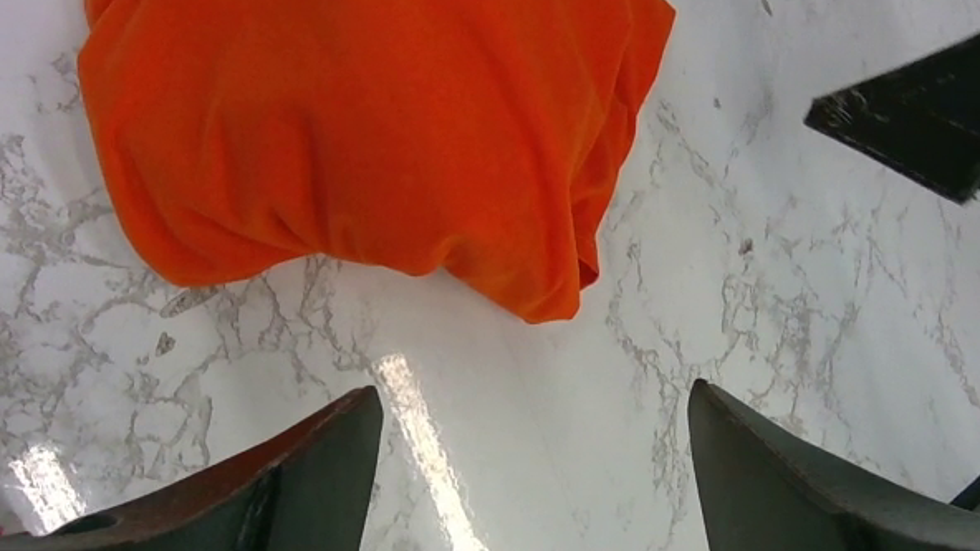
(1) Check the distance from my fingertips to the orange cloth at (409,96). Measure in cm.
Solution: 11.6
